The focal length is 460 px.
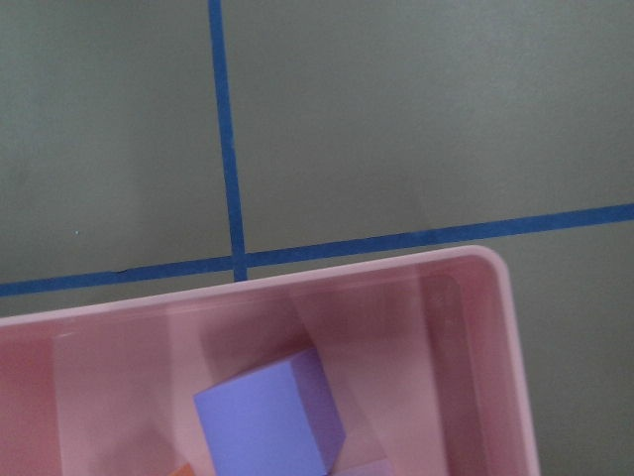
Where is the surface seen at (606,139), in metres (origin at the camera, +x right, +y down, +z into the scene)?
(0.181, -0.061, 0.285)

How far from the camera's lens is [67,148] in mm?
368

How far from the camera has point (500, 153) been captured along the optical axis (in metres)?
0.298

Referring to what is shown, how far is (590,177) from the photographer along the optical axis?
0.286 metres

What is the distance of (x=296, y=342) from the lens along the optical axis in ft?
1.038

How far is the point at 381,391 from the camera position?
0.992 feet

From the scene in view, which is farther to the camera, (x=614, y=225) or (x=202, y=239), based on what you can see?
(x=202, y=239)

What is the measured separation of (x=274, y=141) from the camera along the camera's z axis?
0.331 metres

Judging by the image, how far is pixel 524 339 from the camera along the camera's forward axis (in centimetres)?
28.8

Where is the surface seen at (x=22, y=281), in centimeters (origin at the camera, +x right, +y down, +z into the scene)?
(-23.9, 3.6, 36.9)

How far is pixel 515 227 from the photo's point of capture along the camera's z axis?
0.962ft

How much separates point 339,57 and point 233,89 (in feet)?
0.268

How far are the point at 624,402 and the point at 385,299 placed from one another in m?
0.154

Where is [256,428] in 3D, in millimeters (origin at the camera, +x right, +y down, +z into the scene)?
(-34, 108, 256)

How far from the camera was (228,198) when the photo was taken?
33.6 cm

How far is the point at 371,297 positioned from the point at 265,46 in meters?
0.198

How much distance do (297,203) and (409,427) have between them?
0.167 metres

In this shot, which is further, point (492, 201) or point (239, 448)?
point (492, 201)

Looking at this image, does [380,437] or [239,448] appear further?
[380,437]

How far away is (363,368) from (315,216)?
108mm

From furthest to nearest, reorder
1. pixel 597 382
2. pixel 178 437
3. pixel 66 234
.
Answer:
pixel 66 234 → pixel 178 437 → pixel 597 382

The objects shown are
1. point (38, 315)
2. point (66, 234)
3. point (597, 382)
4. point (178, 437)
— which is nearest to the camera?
point (38, 315)

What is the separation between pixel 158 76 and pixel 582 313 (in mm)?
342
